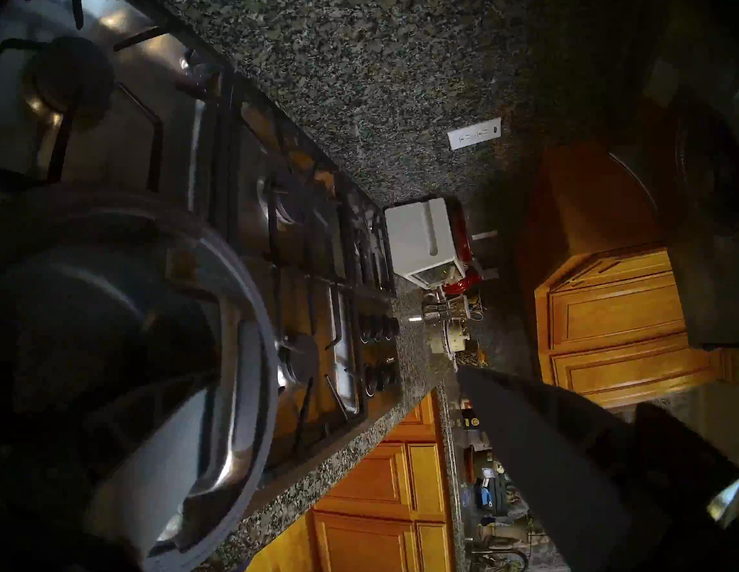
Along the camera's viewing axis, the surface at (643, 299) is 1.258 m out.
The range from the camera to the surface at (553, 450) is 0.065 m.
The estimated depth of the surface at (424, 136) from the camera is 0.643 m.
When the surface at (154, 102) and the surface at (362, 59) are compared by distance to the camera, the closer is the surface at (154, 102).
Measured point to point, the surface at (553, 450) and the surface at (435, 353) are 1.352 m apart.
